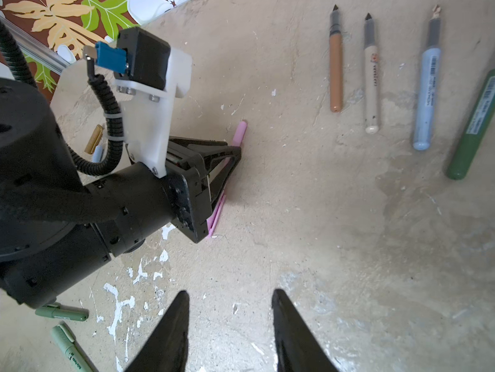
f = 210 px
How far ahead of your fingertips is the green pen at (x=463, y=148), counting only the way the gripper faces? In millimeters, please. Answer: 82mm.
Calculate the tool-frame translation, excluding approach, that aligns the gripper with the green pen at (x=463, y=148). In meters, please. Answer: Right 0.17m, up 0.04m.
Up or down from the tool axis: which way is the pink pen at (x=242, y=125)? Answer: Up.
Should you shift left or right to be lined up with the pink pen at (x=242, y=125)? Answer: Right.
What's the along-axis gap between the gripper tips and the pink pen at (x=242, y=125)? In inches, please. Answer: 8in.
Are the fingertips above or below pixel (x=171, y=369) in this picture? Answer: Above.
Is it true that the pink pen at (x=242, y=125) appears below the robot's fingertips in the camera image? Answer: No.
